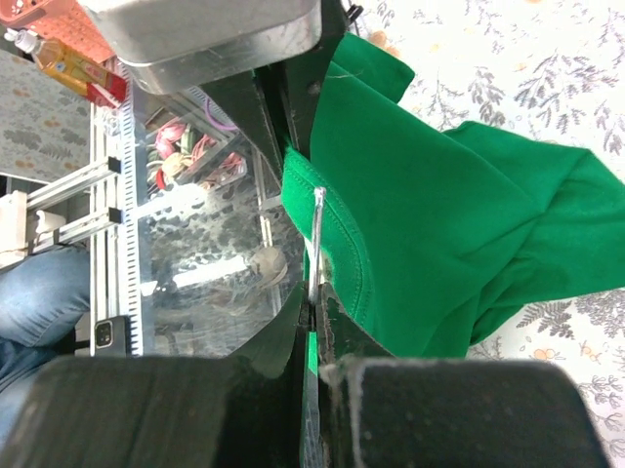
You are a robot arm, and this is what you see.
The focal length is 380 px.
I'm checking: pixel (191, 58) further than 4.5 centimeters from the camera? -> Yep
the camera and pixel (172, 106) more than 100 centimeters apart? -> Nope
Distance of pixel (580, 273) from the lens? -> 40.1 centimeters
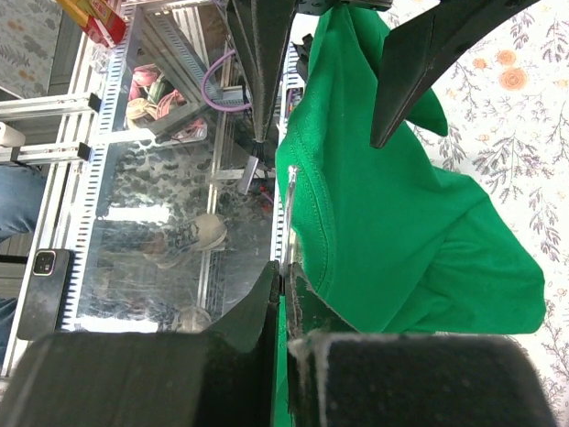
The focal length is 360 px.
I'm checking: pixel (268, 43) further than 30 centimeters from the camera? -> Nope
the camera and pixel (104, 96) more than 30 centimeters apart? -> Yep
Distance of pixel (82, 184) from the lens? -> 68.4 centimeters
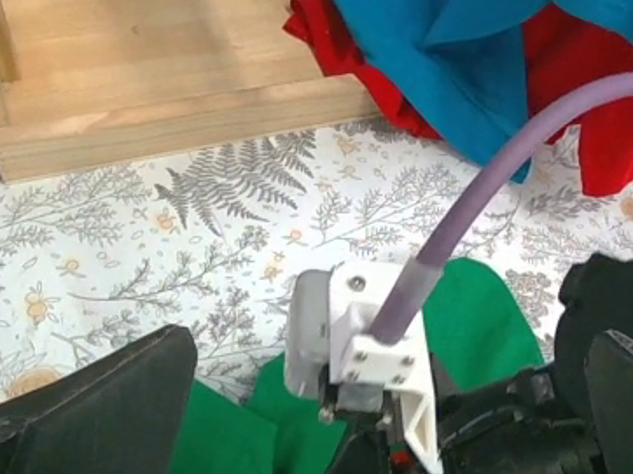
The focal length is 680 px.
I'm checking: pixel (404, 216) further than 30 centimeters from the camera? -> Yep
the camera and pixel (72, 294) more than 100 centimeters apart? -> Nope
Distance of pixel (203, 397) from the lens? -> 48.7 centimeters
